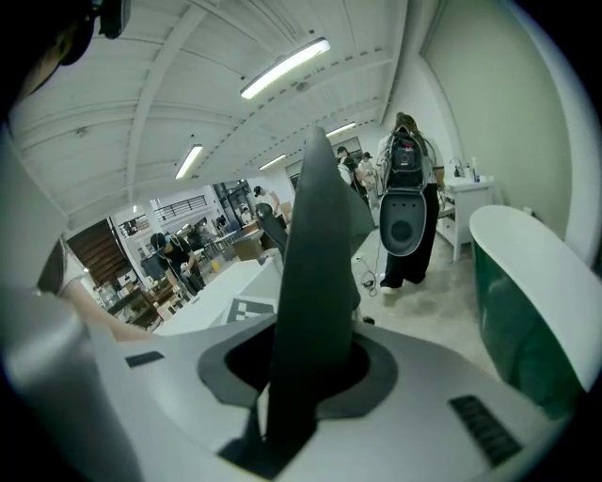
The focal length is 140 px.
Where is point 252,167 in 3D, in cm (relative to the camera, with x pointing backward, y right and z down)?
(-452.1, -175.9, -269.9)

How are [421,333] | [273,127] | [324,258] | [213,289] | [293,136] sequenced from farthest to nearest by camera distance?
[293,136]
[273,127]
[213,289]
[421,333]
[324,258]

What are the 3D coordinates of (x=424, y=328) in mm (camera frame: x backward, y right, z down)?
(-739, 878, 608)

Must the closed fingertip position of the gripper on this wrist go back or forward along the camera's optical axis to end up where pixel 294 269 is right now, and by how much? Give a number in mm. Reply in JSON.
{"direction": "back", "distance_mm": 42}

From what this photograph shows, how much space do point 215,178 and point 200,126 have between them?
9.247 feet

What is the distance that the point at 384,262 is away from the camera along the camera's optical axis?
1.603 metres

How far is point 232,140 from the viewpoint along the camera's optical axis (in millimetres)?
2651

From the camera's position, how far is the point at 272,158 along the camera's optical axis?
4285mm

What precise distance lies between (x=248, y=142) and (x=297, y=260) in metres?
4.222

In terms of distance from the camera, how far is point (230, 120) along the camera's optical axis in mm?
1926

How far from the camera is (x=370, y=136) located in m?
3.637

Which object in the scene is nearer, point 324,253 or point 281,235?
point 324,253

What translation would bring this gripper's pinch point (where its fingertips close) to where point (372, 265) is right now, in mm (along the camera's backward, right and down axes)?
(-1523, 873, 223)

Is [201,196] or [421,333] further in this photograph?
[201,196]

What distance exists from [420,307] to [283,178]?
488.9 centimetres

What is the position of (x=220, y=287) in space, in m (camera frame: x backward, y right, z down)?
(-1.250, -0.801, 0.433)

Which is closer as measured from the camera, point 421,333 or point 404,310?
point 421,333

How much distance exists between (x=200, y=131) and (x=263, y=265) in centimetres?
264.8

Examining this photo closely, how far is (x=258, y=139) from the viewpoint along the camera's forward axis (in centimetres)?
313.1

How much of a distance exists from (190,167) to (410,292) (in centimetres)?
480.5

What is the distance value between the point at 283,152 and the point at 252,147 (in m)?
1.131

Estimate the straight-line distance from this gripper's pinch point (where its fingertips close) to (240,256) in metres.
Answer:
2.592

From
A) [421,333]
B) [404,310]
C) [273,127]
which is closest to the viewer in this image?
[421,333]

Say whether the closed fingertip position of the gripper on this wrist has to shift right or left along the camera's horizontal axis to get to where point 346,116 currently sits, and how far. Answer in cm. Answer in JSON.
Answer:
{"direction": "right", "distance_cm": 121.7}

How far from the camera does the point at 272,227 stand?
1.487 metres

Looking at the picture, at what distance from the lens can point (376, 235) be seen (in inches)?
89.42

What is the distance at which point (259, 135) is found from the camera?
2915 mm
